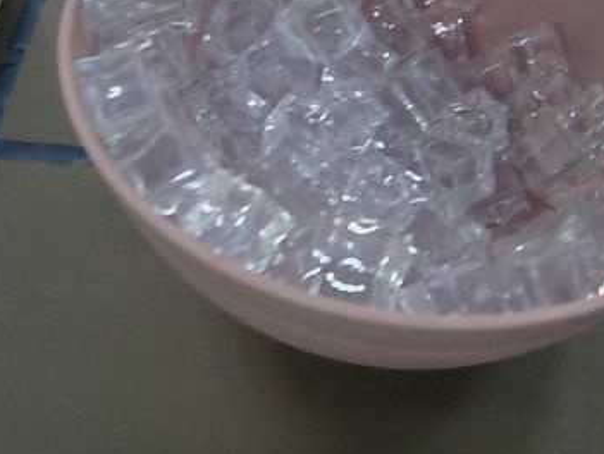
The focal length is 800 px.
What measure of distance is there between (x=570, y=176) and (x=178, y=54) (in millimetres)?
129

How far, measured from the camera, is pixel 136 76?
0.735 feet

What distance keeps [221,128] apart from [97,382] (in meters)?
0.10

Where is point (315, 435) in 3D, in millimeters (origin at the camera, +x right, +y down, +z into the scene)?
(4, 68, 264)

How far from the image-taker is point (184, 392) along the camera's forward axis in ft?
0.88

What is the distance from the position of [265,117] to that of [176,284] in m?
0.07

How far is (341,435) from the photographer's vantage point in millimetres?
265

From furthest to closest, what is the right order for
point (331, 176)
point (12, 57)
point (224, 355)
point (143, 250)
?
1. point (12, 57)
2. point (143, 250)
3. point (224, 355)
4. point (331, 176)

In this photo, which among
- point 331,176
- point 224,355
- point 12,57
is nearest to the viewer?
point 331,176

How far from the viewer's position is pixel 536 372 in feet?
0.93

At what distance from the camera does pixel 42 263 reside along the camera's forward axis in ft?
0.96

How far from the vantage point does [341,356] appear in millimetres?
219

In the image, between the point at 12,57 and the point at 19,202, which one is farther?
the point at 12,57

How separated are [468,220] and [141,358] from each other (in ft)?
0.39

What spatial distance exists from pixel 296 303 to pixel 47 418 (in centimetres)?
12.3

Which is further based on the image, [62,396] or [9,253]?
[9,253]

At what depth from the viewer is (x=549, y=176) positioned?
259 mm

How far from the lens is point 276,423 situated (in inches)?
10.45

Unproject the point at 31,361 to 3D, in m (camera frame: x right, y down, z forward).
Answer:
(-0.093, 0.047, 0.271)

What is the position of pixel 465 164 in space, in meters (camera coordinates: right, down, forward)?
(0.050, -0.020, 0.255)

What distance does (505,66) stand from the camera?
0.922 feet

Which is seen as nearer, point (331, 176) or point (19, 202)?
point (331, 176)

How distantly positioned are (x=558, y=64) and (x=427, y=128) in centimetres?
5.6
